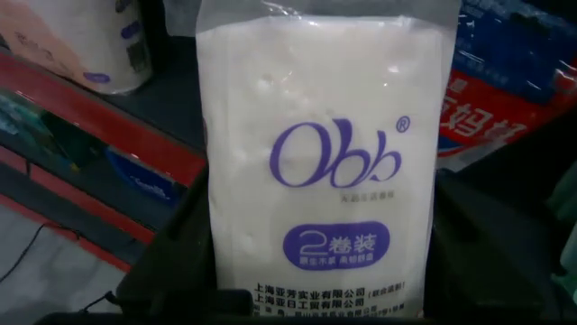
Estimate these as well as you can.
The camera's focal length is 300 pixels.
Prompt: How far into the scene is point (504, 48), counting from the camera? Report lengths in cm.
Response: Roughly 23.2 centimeters.

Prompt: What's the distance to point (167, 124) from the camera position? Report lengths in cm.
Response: It's about 33.2 centimeters away.

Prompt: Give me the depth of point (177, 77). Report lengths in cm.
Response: Roughly 37.4 centimeters from the viewpoint.

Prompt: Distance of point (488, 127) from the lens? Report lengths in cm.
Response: About 28.7 centimeters.

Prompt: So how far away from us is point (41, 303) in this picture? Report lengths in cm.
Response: Maybe 93.5 centimeters.

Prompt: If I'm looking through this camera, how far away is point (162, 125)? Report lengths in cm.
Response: The depth is 33.0 centimeters.

